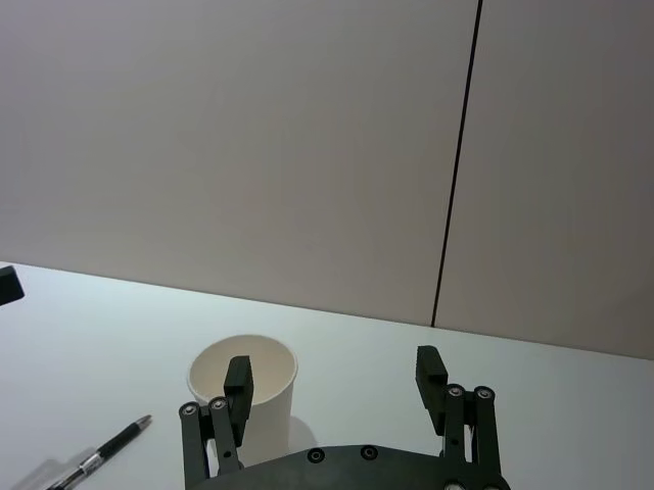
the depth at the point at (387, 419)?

0.429 m

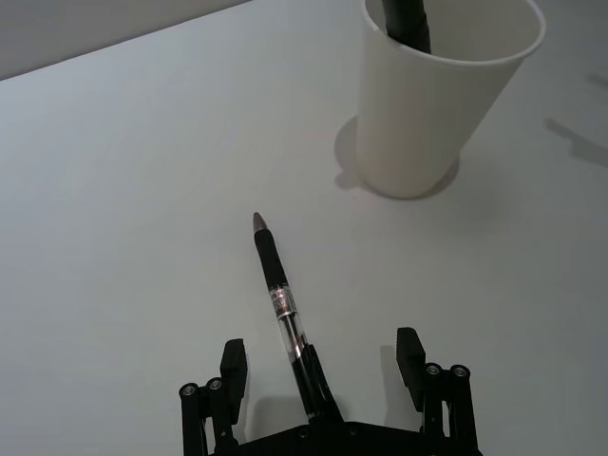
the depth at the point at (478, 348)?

0.206 m

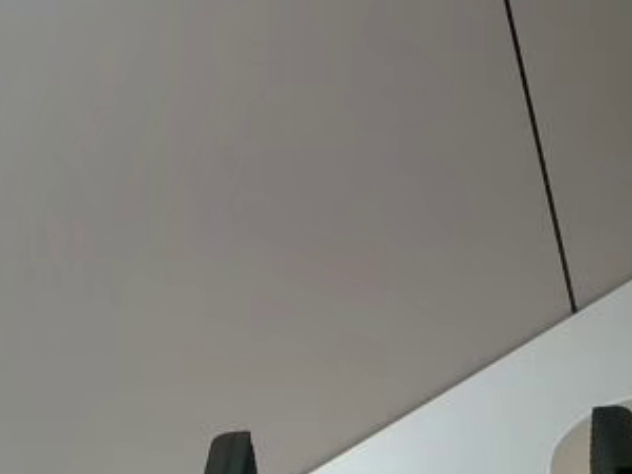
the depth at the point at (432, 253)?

0.557 m

